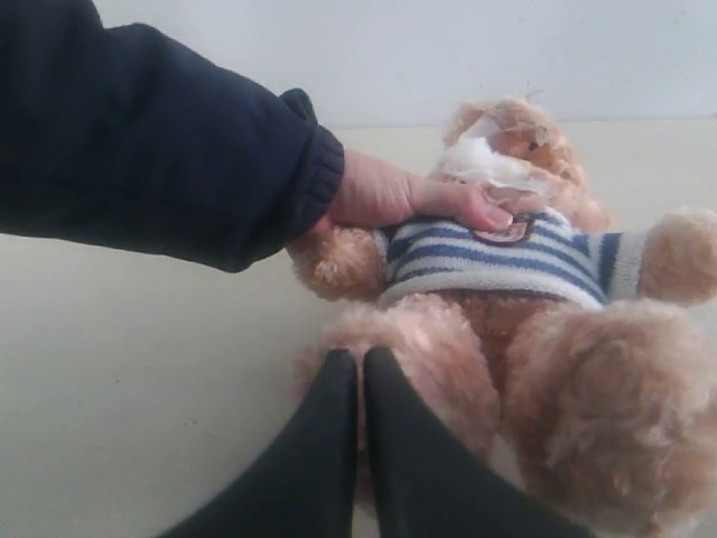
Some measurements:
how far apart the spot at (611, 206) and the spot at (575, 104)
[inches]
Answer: 7.9 in
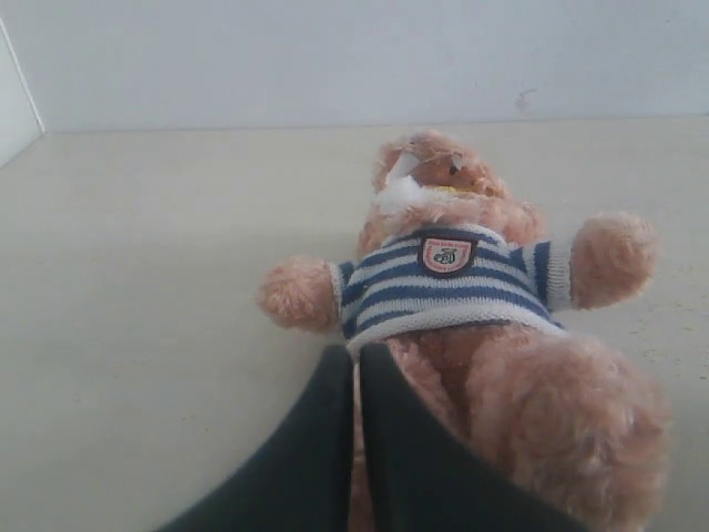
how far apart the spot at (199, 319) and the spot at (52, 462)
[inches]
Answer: 4.9 in
